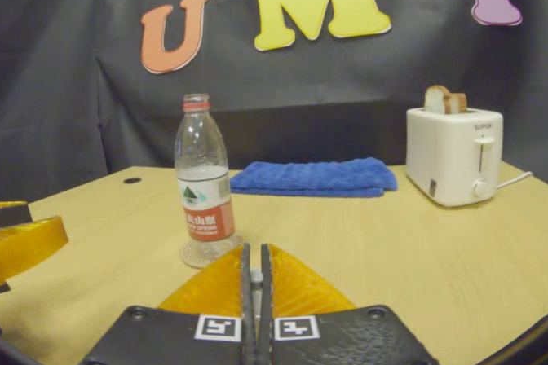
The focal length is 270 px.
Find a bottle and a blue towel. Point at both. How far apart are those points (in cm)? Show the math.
Bottle: at (200, 156), depth ≈ 29.8 cm
Blue towel: at (359, 177), depth ≈ 54.8 cm
Offset in the image plane ≈ 29.3 cm
Depth offset = 54.8 - 29.8 = 25.0 cm
Distance = sqrt(offset in the image plane^2 + depth offset^2) = sqrt(29.3^2 + 25.0^2) = 38.5 cm
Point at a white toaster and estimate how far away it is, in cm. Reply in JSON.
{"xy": [453, 152], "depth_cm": 33.9}
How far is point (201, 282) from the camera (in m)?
0.101
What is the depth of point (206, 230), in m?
0.310
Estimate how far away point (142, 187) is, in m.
0.689
